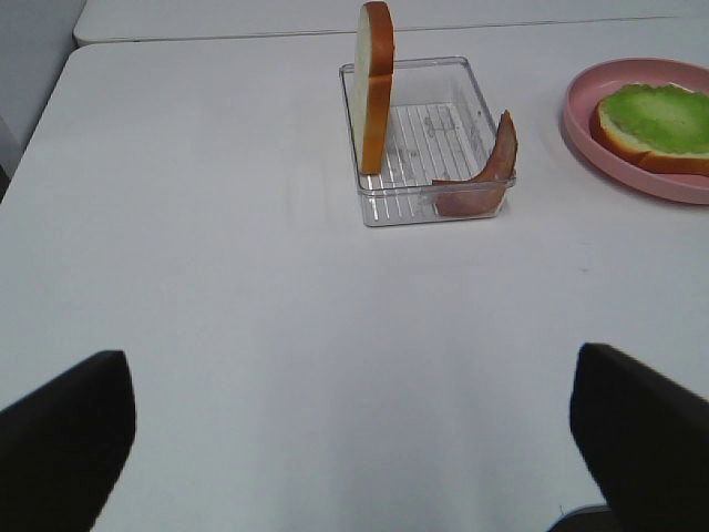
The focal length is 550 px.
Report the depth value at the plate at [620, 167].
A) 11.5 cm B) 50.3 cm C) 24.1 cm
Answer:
B)
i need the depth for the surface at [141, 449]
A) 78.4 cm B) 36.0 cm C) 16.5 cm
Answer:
B)
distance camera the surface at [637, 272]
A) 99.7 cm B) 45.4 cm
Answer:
B)
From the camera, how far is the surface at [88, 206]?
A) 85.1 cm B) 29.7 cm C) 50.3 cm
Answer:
C)
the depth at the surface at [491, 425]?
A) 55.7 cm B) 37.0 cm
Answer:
B)
